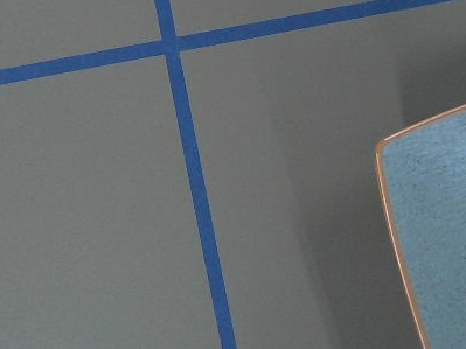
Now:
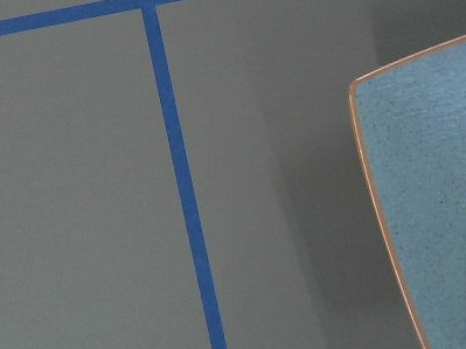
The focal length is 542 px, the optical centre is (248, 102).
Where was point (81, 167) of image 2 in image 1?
[103, 213]
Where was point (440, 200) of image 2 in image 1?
[465, 257]
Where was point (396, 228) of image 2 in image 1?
[421, 286]
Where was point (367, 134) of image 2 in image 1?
[393, 193]
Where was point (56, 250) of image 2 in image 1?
[78, 296]
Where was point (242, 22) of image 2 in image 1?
[266, 69]
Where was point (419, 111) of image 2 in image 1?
[446, 169]
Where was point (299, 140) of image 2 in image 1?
[321, 188]
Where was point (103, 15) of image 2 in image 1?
[126, 61]
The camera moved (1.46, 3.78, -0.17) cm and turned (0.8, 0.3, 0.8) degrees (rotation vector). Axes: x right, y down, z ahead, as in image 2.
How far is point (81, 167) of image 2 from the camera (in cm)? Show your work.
In image 1: (103, 213)
Lens distortion: small
Corrected for the turn = (103, 213) rotated by (-0.8, -0.3, -0.8) degrees = (101, 223)
Shift in y = 223 - 167 = 56 px
Pixels from centre = 223 - 102 = 121 px
Depth = (focal length * move down - pixels from centre * move ahead) / shift = (542 * 3.78 - 121 * (-0.17)) / 56 = (2048.76 - (-20.57)) / 56 = 2069.33 / 56 = 37.0 cm
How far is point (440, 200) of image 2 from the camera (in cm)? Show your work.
In image 1: (465, 257)
Lens distortion: small
Corrected for the turn = (465, 257) rotated by (-0.8, -0.3, -0.8) degrees = (465, 262)
Shift in y = 262 - 200 = 62 px
Pixels from centre = 262 - 102 = 160 px
Depth = (focal length * move down - pixels from centre * move ahead) / shift = (542 * 3.78 - 160 * (-0.17)) / 62 = (2048.76 - (-27.2)) / 62 = 2075.96 / 62 = 33.5 cm
